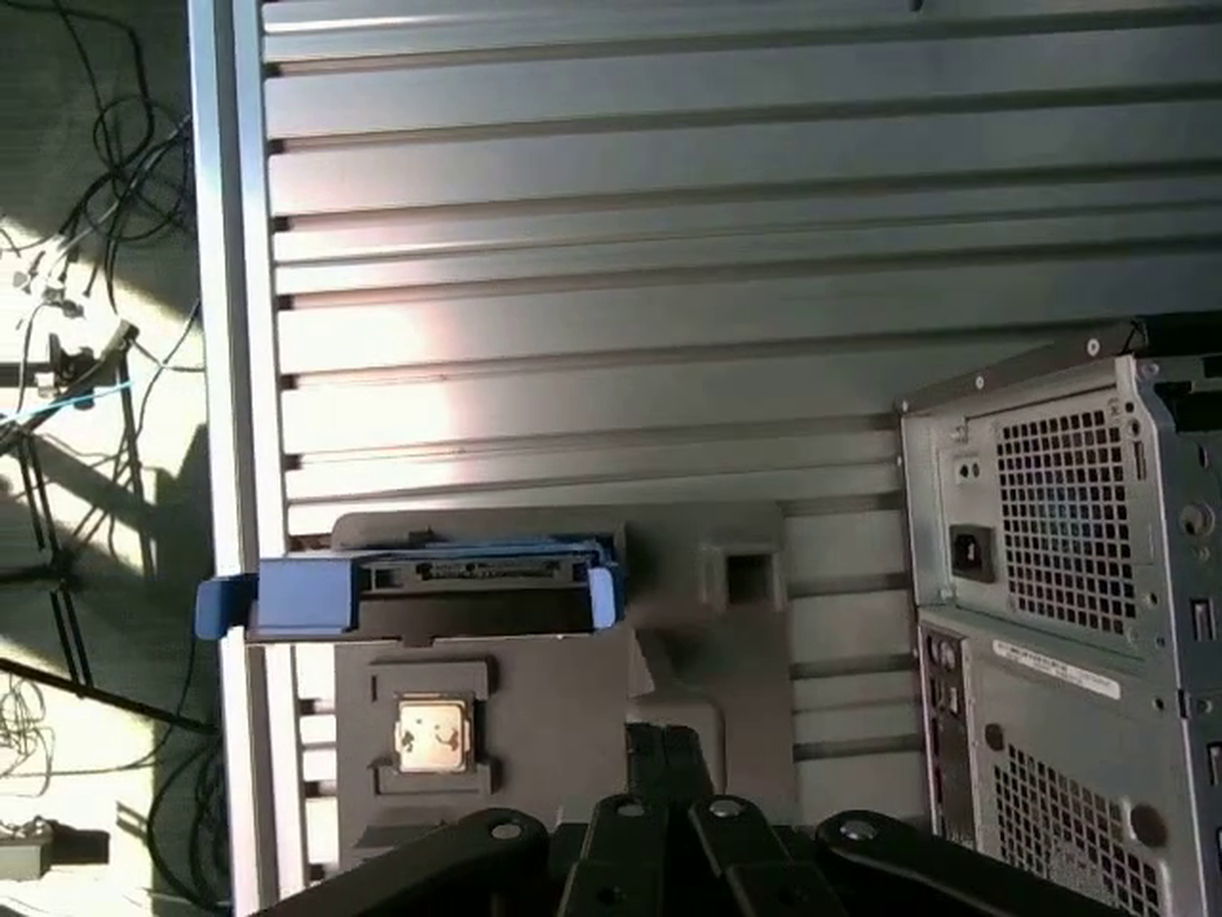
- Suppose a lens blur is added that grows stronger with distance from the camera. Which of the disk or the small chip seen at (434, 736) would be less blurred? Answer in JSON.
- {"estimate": "the disk"}
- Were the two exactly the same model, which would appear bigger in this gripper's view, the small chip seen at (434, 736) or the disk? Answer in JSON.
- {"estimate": "the disk"}
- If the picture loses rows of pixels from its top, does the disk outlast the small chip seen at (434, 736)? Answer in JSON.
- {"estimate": "no"}
